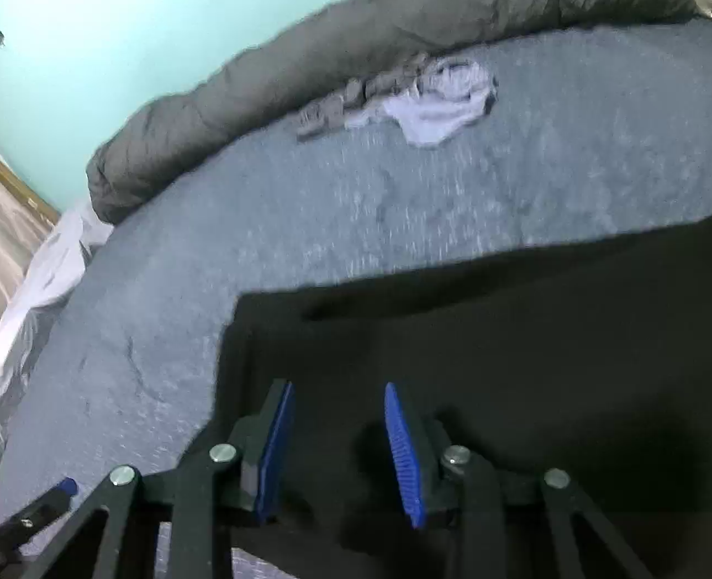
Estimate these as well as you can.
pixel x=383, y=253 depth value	28.2 centimeters
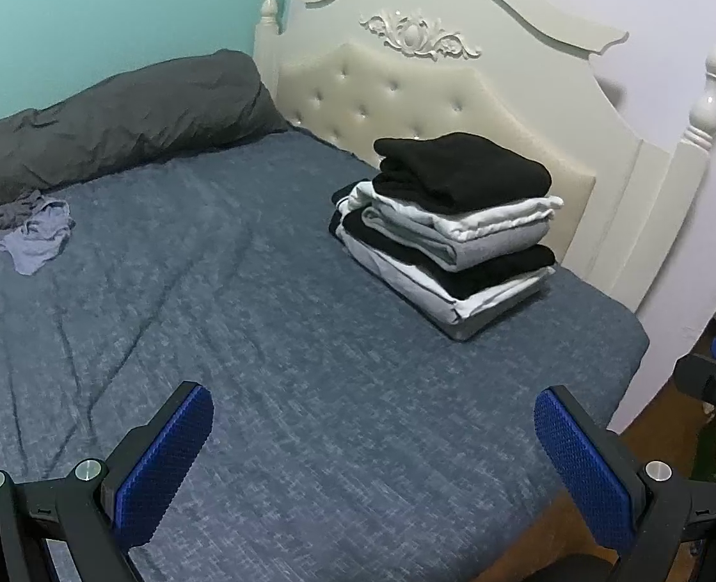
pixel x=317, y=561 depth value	32.4 centimeters
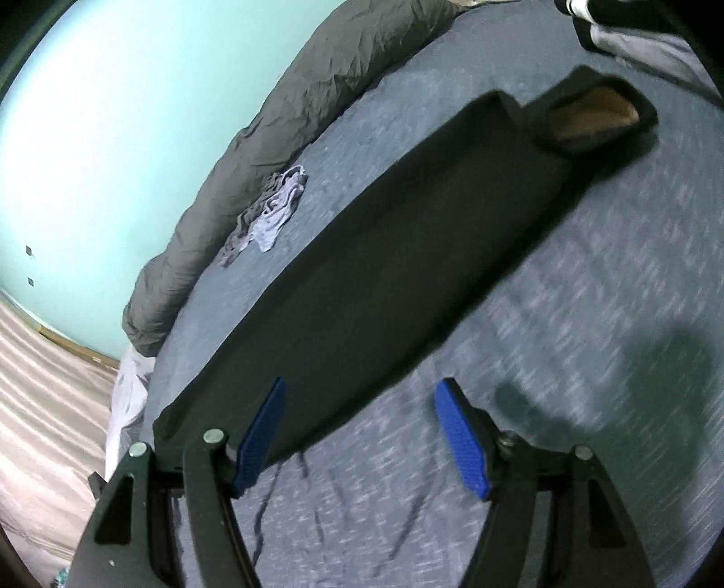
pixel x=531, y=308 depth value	14.2 centimeters
